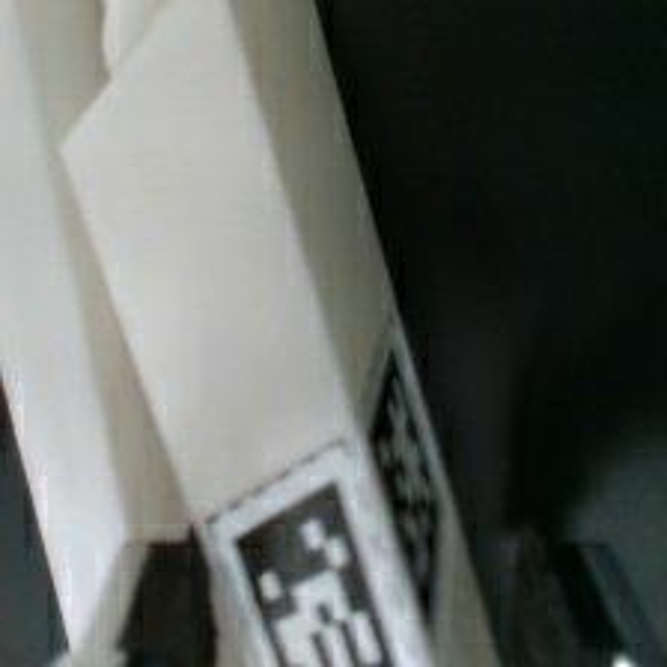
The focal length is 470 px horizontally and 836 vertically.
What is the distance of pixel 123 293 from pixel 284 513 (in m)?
0.030

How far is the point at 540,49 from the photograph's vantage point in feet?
0.238

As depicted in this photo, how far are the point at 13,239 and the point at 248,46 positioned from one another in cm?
4.4

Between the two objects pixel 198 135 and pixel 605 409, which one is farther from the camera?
pixel 605 409

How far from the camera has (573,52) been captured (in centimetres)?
7.1

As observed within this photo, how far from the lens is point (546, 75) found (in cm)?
7.3

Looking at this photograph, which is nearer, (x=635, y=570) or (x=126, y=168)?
(x=126, y=168)

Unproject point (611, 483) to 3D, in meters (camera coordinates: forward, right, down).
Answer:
(0.083, 0.048, 0.015)

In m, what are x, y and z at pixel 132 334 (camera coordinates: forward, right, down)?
(0.070, -0.031, 0.001)

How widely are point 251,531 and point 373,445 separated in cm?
2.1

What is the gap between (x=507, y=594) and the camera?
0.307 feet

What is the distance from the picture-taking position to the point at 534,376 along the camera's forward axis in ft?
0.273

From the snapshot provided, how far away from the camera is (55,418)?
79 mm

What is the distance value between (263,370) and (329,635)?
25 mm

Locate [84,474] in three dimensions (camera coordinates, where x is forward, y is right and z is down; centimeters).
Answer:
(7.9, -4.3, 1.4)

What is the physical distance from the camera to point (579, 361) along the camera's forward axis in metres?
0.080

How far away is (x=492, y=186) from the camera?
7.9 centimetres

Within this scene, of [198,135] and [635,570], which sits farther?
[635,570]

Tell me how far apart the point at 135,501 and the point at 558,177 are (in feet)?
0.249

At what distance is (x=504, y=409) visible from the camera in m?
0.086
